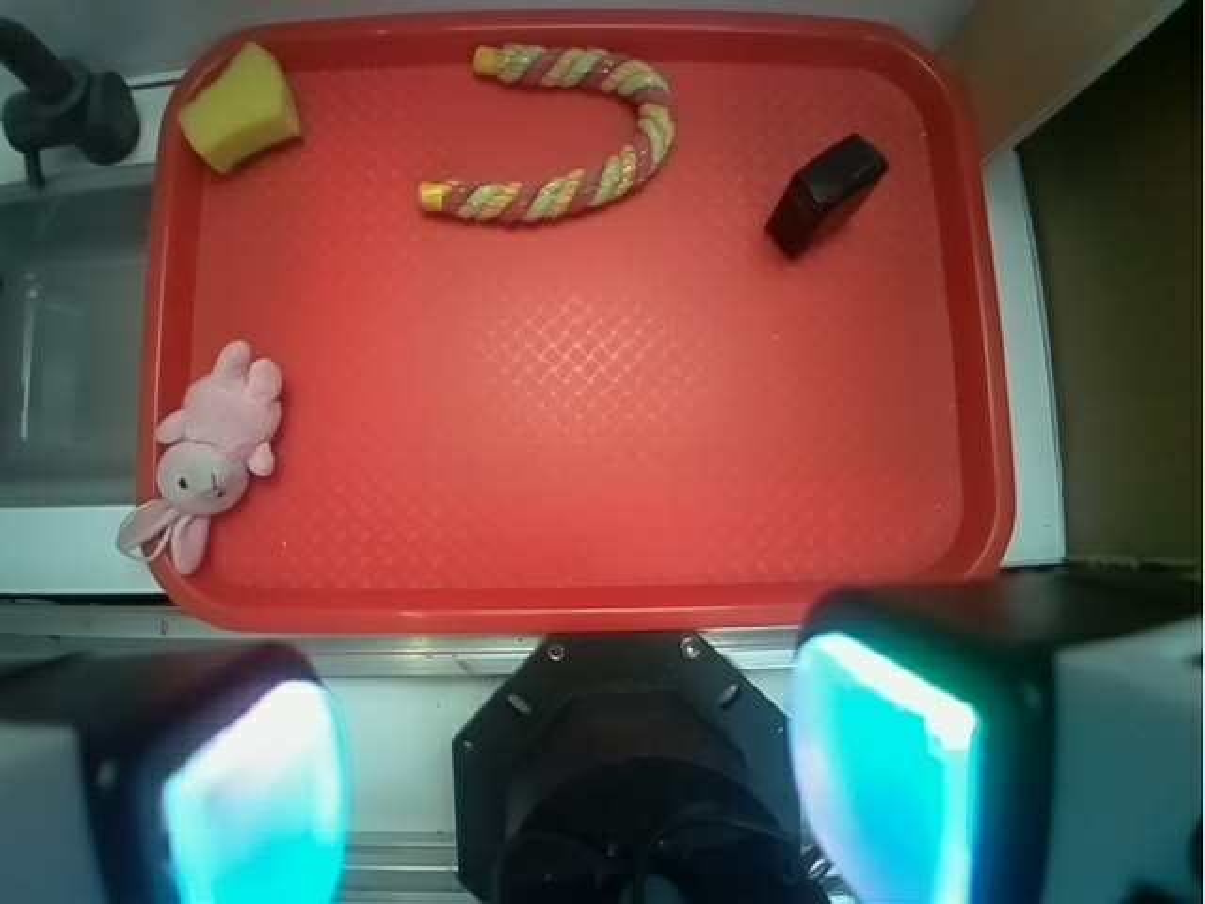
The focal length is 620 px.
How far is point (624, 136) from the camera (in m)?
0.313
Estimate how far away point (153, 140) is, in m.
0.313
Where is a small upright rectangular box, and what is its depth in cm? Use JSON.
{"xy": [827, 194], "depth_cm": 26.1}
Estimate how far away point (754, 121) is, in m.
0.315
